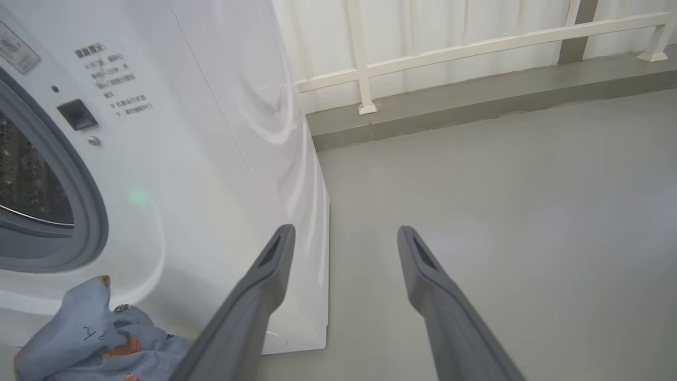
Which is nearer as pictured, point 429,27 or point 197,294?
point 197,294

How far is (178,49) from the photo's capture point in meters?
0.172

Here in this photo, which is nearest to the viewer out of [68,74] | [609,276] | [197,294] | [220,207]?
[68,74]

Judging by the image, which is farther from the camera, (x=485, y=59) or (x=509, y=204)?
(x=485, y=59)

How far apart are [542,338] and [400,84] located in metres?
0.933

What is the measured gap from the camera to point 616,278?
409mm

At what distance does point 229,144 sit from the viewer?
0.222 meters

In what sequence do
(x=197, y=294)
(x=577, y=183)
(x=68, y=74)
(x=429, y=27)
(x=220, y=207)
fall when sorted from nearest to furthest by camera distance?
(x=68, y=74), (x=220, y=207), (x=197, y=294), (x=577, y=183), (x=429, y=27)

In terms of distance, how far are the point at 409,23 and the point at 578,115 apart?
631mm

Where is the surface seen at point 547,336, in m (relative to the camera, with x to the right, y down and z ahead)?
(0.316, 0.218, 0.373)

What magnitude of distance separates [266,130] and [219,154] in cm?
12.1

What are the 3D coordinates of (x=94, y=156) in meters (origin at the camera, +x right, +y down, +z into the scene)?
(-0.201, -0.028, 0.210)

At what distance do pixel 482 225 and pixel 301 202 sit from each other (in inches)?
16.05

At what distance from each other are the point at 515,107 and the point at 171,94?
1.058 metres

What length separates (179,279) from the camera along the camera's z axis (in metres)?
0.288

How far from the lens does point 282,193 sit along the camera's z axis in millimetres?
335

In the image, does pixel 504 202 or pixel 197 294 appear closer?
pixel 197 294

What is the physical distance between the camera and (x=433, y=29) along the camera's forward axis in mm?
863

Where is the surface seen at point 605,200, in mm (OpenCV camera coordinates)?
(587, 21, 538)

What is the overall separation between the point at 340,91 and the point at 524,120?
0.654m

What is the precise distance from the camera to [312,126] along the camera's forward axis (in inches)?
39.43

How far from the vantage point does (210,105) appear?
0.661ft

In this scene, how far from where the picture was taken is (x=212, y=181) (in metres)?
0.205
